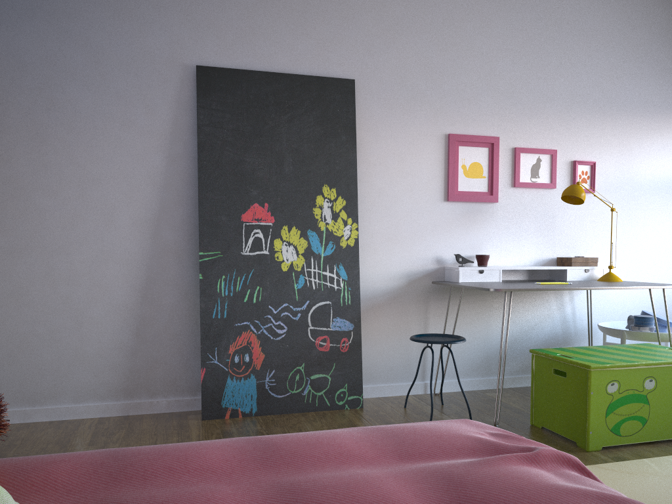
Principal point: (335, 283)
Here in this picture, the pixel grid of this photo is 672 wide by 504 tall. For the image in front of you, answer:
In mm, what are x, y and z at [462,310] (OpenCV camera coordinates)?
(855, 177, 3931)

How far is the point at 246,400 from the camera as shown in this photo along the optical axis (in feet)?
10.9

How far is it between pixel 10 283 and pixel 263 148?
1.58 meters

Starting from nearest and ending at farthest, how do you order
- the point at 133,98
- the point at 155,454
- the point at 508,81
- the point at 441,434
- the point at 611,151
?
the point at 155,454, the point at 441,434, the point at 133,98, the point at 508,81, the point at 611,151

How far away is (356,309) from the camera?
11.6 ft

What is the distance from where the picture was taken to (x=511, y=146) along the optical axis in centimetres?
397

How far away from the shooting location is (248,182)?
3384mm

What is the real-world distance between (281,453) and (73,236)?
236cm

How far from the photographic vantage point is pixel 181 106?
335 cm

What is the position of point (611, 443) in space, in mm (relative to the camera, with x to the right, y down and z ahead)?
(1323, 769, 2792)

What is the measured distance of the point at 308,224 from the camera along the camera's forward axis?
3.48 meters

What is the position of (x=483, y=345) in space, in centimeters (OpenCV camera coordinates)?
(102, 42, 399)

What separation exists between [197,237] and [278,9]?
4.75 ft

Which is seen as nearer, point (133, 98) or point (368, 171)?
point (133, 98)

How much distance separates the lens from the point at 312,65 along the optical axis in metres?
3.55

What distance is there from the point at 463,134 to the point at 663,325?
181 centimetres

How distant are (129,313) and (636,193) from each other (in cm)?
363

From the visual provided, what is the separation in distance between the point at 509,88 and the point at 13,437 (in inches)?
144

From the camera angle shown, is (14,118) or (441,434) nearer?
(441,434)

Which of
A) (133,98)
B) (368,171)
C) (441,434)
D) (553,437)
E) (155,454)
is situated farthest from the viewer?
(368,171)

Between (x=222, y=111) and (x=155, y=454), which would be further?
(x=222, y=111)

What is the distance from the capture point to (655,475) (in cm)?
246

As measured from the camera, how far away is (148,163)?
332cm
